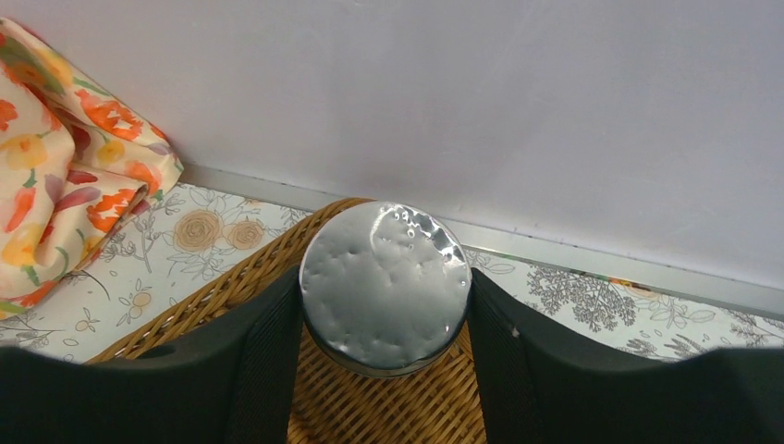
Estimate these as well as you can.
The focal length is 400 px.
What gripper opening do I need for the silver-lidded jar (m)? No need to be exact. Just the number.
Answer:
0.05
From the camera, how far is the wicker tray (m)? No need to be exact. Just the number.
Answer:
0.25
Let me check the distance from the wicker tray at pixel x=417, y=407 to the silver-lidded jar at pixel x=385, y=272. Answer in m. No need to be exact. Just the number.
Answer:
0.16
